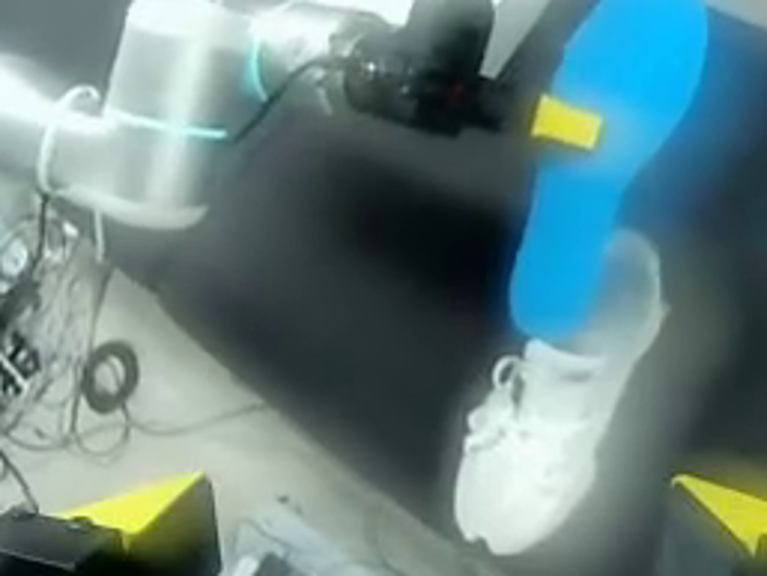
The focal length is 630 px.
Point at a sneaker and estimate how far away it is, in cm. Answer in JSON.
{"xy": [544, 413], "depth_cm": 45.6}
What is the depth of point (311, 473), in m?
1.32
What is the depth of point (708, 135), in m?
0.66
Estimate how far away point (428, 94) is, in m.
0.41
